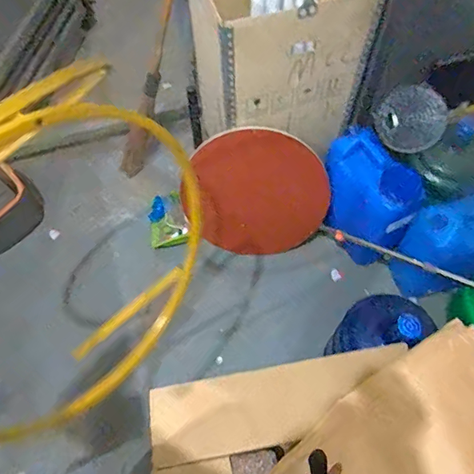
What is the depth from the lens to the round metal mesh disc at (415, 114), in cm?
136.1
